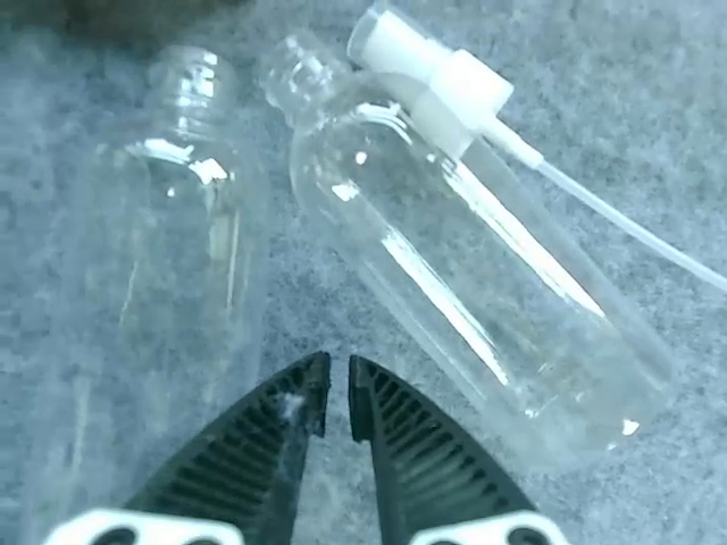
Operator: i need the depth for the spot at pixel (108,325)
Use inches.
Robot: 5.1 inches.
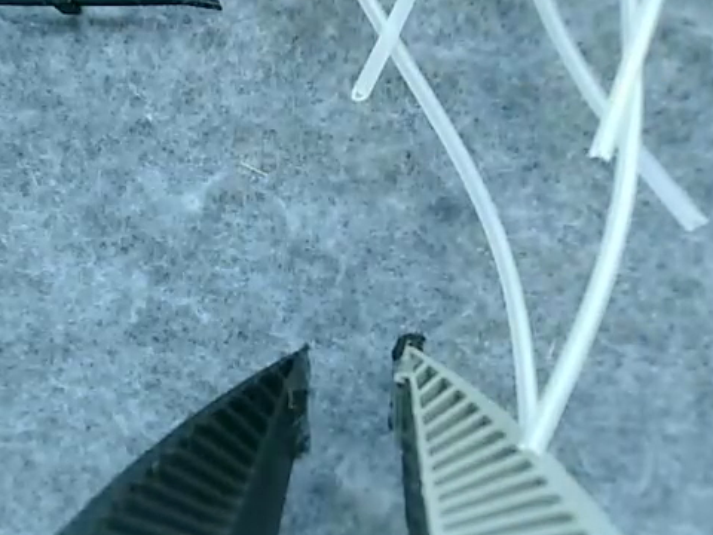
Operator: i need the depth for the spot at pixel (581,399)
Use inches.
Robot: 4.9 inches.
